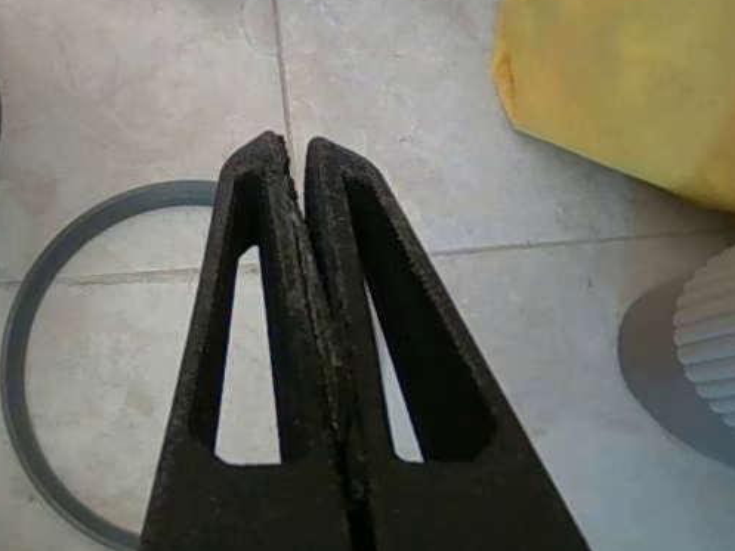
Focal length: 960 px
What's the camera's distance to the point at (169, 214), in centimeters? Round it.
66 centimeters
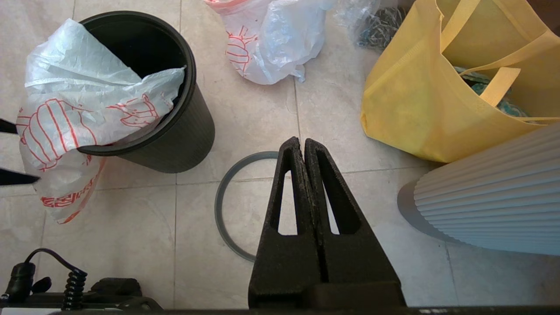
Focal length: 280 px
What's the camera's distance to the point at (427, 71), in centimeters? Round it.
49 centimeters
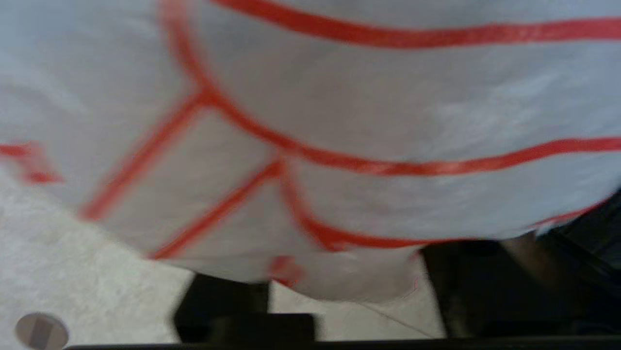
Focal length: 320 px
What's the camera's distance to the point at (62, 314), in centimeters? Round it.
39 centimeters
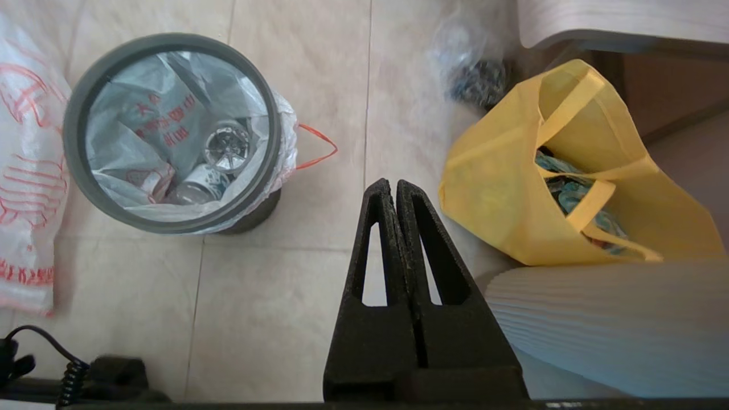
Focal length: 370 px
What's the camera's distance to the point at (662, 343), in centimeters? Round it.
31 centimeters
